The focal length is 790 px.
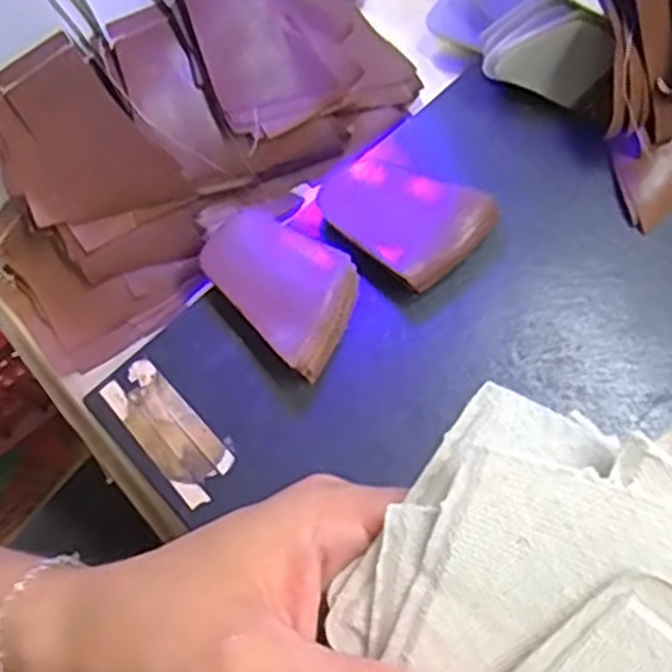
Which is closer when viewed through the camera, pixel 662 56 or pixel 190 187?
pixel 662 56

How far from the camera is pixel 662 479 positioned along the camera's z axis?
0.496 ft

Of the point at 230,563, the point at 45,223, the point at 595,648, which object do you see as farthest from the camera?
the point at 45,223

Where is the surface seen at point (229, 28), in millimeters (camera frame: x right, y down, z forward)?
(-55, -158, 412)

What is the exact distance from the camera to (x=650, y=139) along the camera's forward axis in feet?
1.339

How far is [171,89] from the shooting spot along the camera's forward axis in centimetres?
41.3

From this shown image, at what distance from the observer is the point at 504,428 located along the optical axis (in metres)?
0.171

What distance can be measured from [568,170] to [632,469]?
0.310 meters

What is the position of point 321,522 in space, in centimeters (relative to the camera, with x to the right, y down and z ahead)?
(-0.3, 4.4, 18.7)

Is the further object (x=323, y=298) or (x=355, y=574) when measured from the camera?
(x=323, y=298)

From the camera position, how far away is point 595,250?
418 millimetres

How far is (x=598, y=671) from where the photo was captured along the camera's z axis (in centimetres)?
15.4

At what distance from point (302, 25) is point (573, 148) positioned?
16.3cm

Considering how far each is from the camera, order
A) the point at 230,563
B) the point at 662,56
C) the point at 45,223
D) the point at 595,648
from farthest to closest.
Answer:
the point at 45,223
the point at 662,56
the point at 230,563
the point at 595,648

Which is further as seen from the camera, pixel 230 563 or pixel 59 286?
pixel 59 286

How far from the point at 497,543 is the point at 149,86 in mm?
326

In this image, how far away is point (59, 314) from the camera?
45.1 centimetres

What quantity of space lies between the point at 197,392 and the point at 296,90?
0.560 ft

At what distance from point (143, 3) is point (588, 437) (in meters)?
0.342

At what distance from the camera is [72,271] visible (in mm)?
445

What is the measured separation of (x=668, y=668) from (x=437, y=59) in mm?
414

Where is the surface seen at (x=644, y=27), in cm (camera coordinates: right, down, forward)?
(14.8, -14.8, 37.7)

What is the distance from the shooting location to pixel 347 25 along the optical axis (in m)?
0.437
